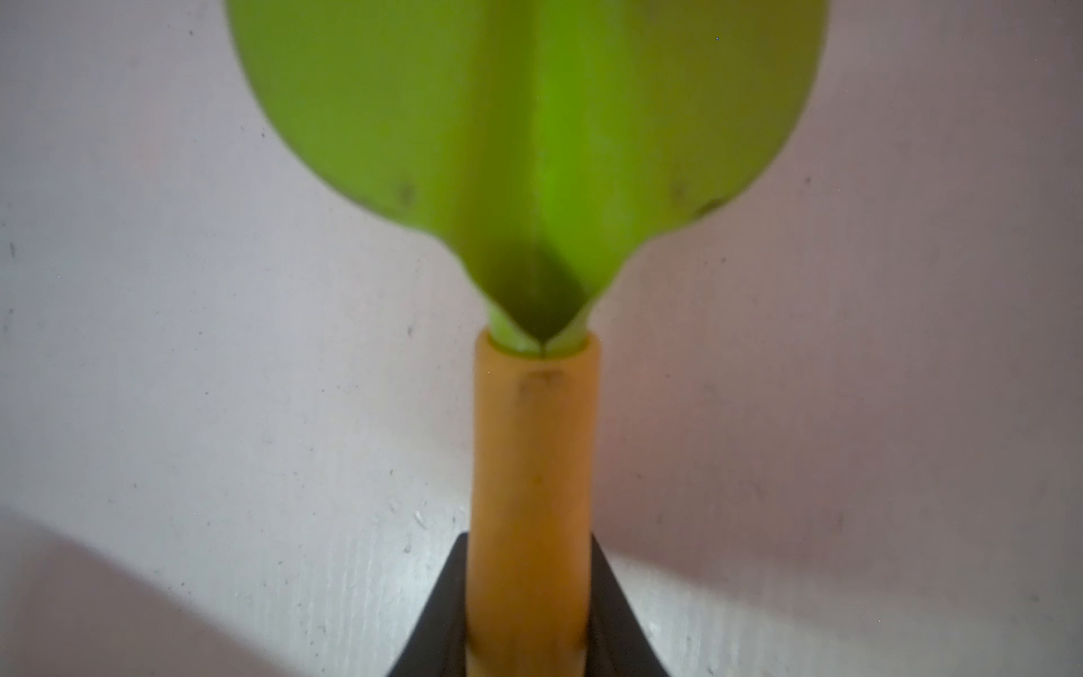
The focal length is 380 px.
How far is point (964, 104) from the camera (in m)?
0.076
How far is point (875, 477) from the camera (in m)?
0.086
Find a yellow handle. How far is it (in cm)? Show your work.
Location: (516, 565)
Opposite edges: (471, 503), (590, 508)
Span in the image = sqrt((590 - 471)**2 + (508 - 503)**2) = 119 px
Actual span ~ 2.2 cm
Depth = focal length * actual span / span in the image = 380 * 2.2 / 119 = 7.0 cm
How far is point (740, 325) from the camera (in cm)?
9.1
